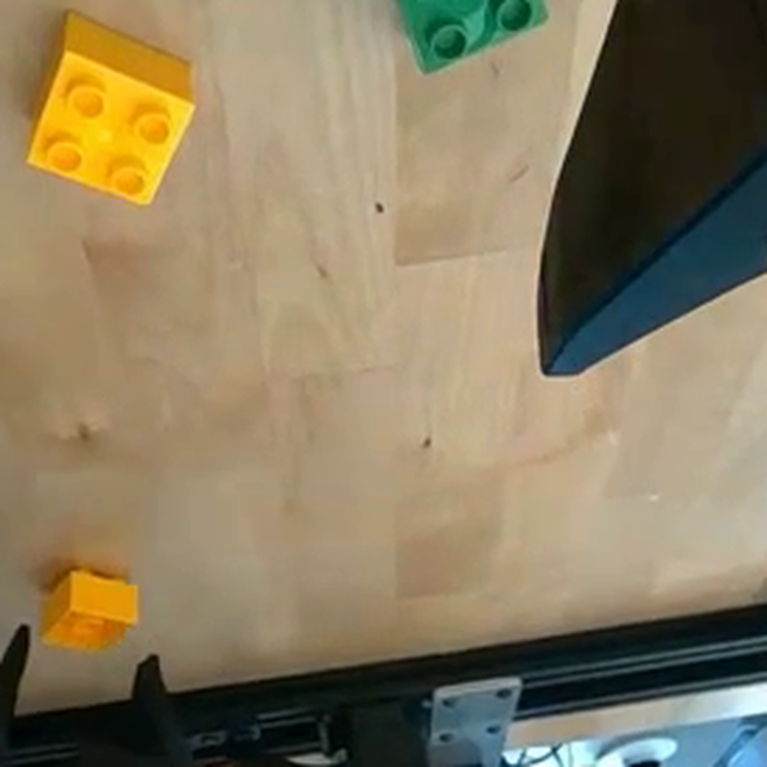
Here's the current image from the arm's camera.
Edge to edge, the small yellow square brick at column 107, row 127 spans 0.034 m.
